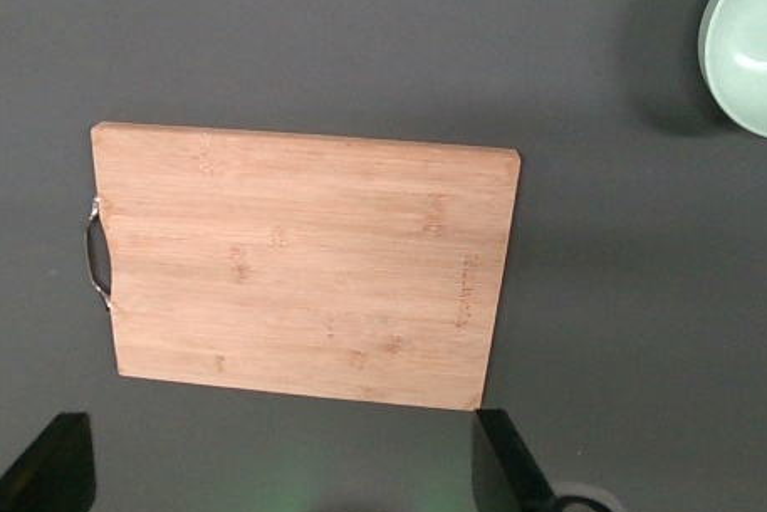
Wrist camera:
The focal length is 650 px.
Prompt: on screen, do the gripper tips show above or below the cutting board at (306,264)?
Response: below

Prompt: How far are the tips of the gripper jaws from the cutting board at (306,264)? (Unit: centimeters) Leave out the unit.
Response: 36.9

